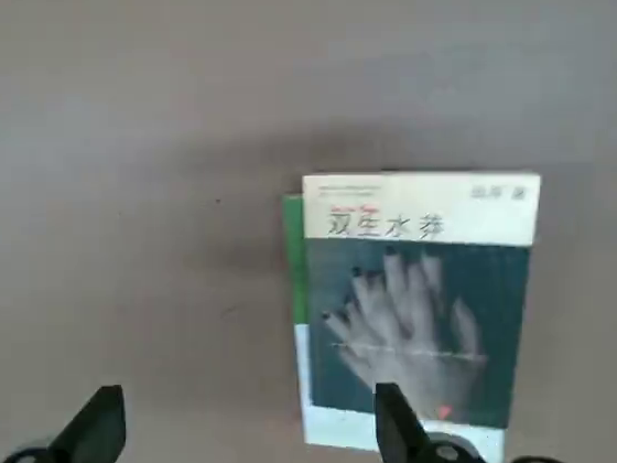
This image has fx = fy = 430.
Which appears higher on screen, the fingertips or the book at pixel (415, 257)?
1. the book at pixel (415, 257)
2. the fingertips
1
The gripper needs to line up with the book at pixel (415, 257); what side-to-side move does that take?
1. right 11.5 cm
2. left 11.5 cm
1
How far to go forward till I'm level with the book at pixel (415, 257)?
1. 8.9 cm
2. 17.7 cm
2
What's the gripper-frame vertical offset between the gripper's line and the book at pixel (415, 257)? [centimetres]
Up 1.8 cm.
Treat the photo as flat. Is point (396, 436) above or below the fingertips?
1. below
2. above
1
